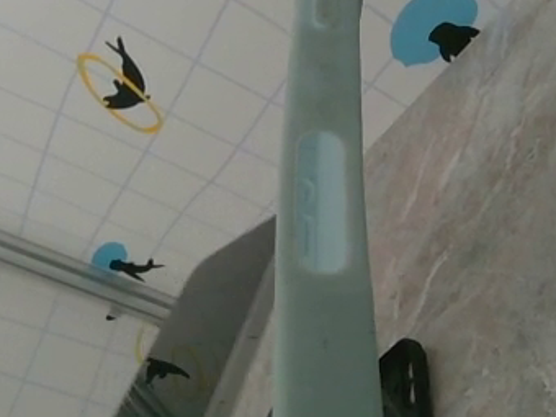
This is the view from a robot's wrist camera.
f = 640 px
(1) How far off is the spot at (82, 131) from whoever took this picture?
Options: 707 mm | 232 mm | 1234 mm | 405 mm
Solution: 707 mm
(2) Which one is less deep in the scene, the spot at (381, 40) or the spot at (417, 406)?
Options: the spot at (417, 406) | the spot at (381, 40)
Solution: the spot at (417, 406)
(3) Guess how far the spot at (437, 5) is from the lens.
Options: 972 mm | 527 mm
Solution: 527 mm
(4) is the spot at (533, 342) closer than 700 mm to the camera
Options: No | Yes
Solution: Yes
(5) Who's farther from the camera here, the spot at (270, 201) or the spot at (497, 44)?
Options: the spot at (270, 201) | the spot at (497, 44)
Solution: the spot at (270, 201)
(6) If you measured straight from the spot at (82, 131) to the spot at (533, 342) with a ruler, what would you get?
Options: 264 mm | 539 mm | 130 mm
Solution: 539 mm
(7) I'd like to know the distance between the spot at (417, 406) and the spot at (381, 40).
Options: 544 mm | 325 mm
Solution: 325 mm
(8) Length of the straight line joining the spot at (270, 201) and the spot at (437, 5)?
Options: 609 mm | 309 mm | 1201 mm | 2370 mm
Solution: 309 mm
